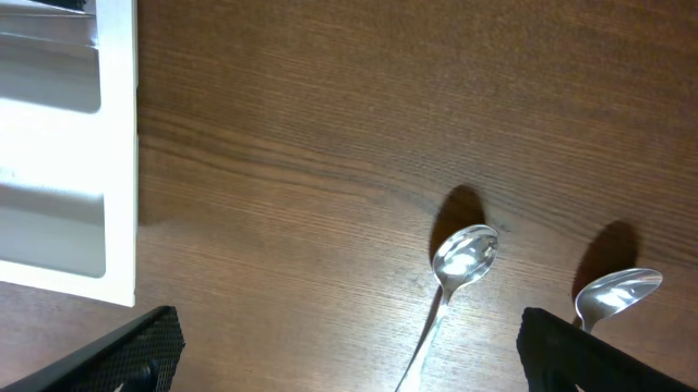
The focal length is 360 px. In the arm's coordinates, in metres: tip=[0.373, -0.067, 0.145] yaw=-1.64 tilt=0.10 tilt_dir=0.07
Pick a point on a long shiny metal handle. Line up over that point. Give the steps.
Long shiny metal handle: at (425, 346)
Going straight down, the gripper lands at: (350, 173)
Error right in the picture ≈ 0.061 m
Error up in the picture ≈ -0.146 m
Picture right, in the arm's axes = (cos(yaw), sin(yaw)) = (cos(-1.64), sin(-1.64)) = (-0.069, -0.998)
Picture up, in the arm's axes = (-sin(yaw), cos(yaw)) = (0.998, -0.069)
Move = error right × picture right + error up × picture up = 0.061 × (-0.069, -0.998) + (-0.146) × (0.998, -0.069) = (-0.150, -0.051) m
New position = tip + move = (0.373, -0.067) + (-0.150, -0.051) = (0.223, -0.118) m
Length of the move = √((-0.150)² + (-0.051)²) = 0.158 m
Lined up to begin with (within 0.02 m)? 0.158 ≥ 0.02, so no
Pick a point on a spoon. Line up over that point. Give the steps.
Spoon: at (618, 289)
Going straight down, the gripper lands at: (350, 173)
Error right in the picture ≈ 0.184 m
Error up in the picture ≈ -0.074 m
Picture right, in the arm's axes = (cos(yaw), sin(yaw)) = (cos(-1.64), sin(-1.64)) = (-0.069, -0.998)
Picture up, in the arm's axes = (-sin(yaw), cos(yaw)) = (0.998, -0.069)
Move = error right × picture right + error up × picture up = 0.184 × (-0.069, -0.998) + (-0.074) × (0.998, -0.069) = (-0.087, -0.179) m
New position = tip + move = (0.373, -0.067) + (-0.087, -0.179) = (0.286, -0.246) m
Length of the move = √((-0.087)² + (-0.179)²) = 0.199 m
Lined up to begin with (within 0.02 m)? 0.199 ≥ 0.02, so no
